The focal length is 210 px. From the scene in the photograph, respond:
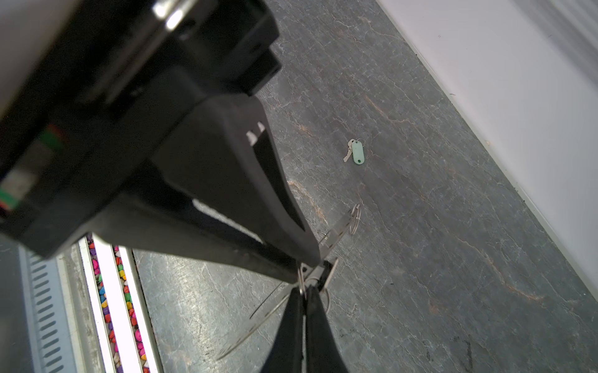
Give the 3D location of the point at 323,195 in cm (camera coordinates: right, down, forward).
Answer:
(4.2, 2.4, 39.0)

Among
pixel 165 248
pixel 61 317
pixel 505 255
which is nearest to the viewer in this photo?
pixel 165 248

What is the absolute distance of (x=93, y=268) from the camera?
0.320 meters

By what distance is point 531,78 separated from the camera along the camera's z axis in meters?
0.387

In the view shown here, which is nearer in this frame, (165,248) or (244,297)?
(165,248)

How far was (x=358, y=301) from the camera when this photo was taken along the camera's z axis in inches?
13.53

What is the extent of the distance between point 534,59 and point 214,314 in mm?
678

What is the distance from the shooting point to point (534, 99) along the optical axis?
0.392 m

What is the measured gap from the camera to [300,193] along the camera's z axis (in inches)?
15.21

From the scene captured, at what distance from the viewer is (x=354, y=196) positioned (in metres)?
0.397

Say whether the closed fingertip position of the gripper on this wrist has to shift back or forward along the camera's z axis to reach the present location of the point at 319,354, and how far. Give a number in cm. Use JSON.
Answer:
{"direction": "back", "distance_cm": 3.3}

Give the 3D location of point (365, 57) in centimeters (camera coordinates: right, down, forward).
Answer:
(15.6, -28.1, 50.6)

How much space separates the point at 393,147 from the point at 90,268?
0.561m

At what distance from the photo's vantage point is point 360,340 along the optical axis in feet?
1.075

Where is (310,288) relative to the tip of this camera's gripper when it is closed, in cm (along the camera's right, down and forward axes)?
(0.4, -0.5, 0.2)

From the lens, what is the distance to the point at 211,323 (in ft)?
1.020

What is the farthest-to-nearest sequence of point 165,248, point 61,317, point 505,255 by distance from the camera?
point 505,255 → point 61,317 → point 165,248

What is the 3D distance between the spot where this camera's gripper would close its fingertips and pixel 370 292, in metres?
0.305

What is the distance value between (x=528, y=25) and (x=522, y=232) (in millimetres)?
357

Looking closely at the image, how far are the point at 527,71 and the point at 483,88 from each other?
71 millimetres

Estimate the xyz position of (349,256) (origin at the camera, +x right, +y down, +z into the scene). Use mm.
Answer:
(85, 121, 363)

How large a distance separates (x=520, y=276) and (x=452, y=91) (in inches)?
15.28

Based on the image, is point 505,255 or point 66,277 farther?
point 505,255

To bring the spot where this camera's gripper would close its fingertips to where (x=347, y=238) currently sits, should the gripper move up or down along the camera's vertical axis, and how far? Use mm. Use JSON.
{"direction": "down", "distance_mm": 43}

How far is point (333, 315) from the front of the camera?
0.333 m

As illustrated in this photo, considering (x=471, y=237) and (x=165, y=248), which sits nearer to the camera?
(x=165, y=248)

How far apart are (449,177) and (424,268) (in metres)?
0.185
